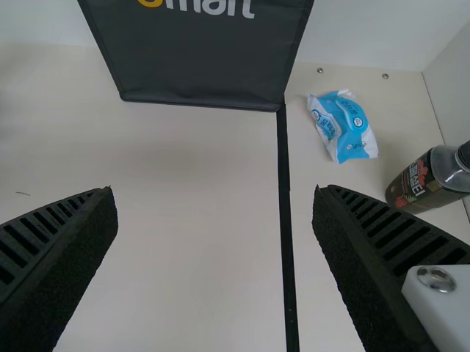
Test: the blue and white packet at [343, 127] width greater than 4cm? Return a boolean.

true

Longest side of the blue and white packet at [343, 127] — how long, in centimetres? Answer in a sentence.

Judging from the image, the blue and white packet at [343, 127] is about 12.8cm long.

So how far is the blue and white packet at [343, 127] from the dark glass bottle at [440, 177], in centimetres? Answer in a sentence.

Taking depth into account, the blue and white packet at [343, 127] and the dark glass bottle at [440, 177] are 15.6cm apart.

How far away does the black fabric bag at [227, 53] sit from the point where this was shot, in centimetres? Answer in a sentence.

From the lens, the black fabric bag at [227, 53] is about 42.8cm away.

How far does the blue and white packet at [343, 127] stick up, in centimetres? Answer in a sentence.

As it sits, the blue and white packet at [343, 127] is 6.7cm tall.

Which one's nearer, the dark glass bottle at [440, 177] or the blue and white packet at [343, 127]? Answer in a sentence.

Of the dark glass bottle at [440, 177] and the blue and white packet at [343, 127], nearest the camera position is the dark glass bottle.

